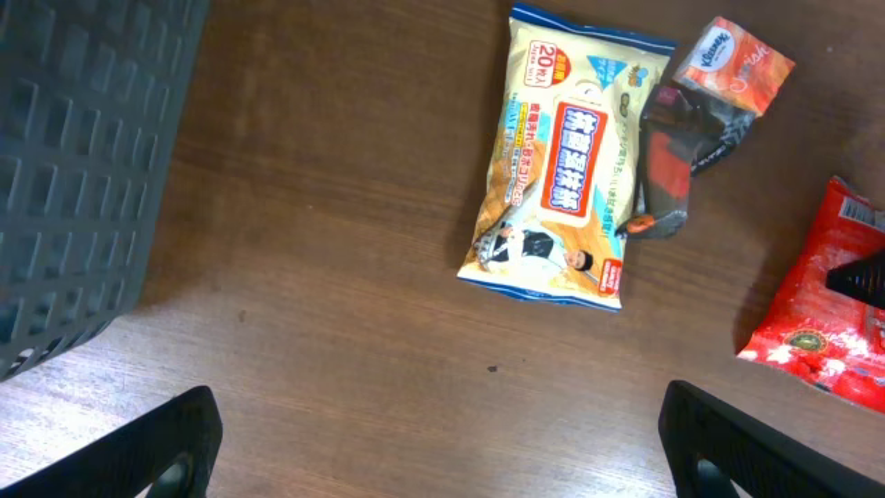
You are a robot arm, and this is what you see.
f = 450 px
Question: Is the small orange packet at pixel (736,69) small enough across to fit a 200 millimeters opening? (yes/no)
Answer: yes

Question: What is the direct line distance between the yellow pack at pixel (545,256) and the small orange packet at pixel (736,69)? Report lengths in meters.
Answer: 0.218

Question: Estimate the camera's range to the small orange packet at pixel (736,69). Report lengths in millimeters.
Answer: 358

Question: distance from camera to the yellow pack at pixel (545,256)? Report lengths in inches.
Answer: 13.7

